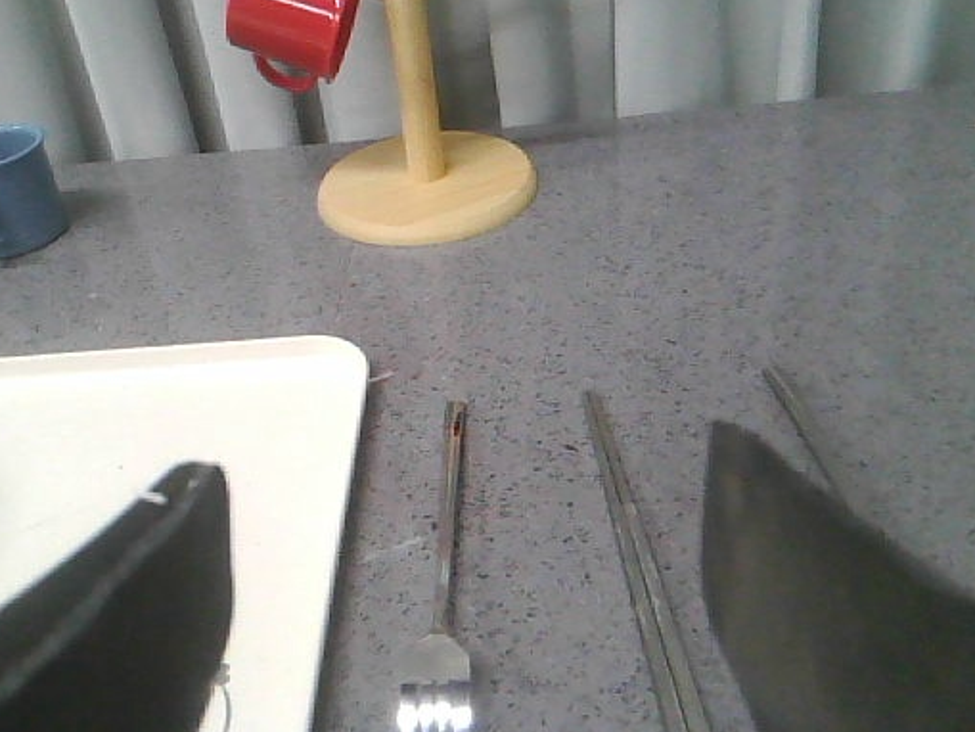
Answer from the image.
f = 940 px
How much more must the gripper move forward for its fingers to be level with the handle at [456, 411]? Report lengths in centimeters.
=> The approach-axis offset between the TCP and the handle at [456, 411] is 29.5 cm.
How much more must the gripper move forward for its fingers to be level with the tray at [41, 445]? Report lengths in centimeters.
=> The approach-axis offset between the TCP and the tray at [41, 445] is 29.5 cm.
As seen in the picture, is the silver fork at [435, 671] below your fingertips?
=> Yes.
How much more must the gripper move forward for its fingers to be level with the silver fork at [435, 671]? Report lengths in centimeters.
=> The approach-axis offset between the TCP and the silver fork at [435, 671] is 16.3 cm.
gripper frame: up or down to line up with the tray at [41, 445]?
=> In the gripper's frame, the vertical direction toward the tray at [41, 445] is down.
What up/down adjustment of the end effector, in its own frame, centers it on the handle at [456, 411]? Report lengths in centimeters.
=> For the arm to point straight at the handle at [456, 411], its up/down shift in the end effector's frame is 15.0 cm down.
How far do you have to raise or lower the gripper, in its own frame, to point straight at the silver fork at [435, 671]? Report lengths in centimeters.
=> The TCP, moving up or down in gripper coordinates to center on the silver fork at [435, 671], needs to go 17.8 cm down.
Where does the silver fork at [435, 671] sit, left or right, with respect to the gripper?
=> Aligning the TCP with the silver fork at [435, 671] requires a shift to the left.
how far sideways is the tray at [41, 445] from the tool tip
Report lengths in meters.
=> Compared with the fingertips, the tray at [41, 445] sits off to the side by 0.202 m to the left.
